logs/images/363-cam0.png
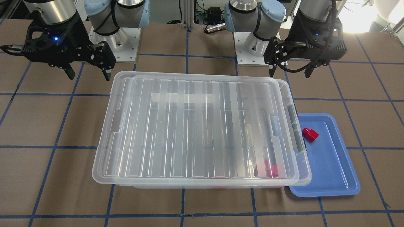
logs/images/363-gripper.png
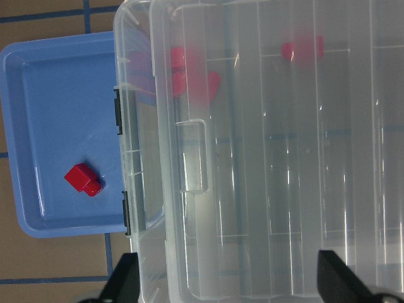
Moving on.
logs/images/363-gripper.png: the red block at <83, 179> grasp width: 59 mm
